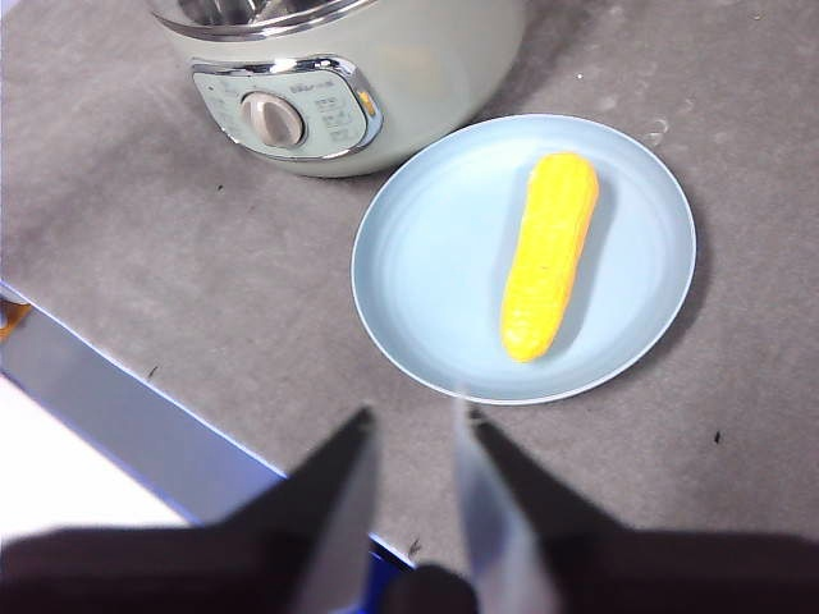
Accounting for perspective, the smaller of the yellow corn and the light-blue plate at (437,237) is the yellow corn.
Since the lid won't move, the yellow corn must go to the left in the image to meet it.
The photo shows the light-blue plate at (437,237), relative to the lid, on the right.
